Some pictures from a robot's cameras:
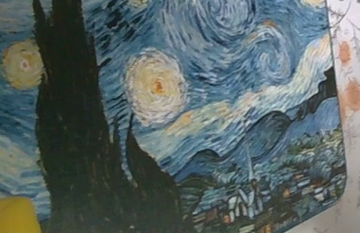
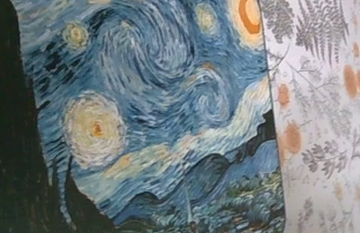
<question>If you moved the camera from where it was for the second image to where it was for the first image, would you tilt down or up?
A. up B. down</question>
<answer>B</answer>
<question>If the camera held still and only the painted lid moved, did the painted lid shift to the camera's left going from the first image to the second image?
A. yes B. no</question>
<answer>A</answer>
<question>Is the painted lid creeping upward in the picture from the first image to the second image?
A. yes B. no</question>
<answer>B</answer>
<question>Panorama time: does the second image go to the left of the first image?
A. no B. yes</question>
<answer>A</answer>
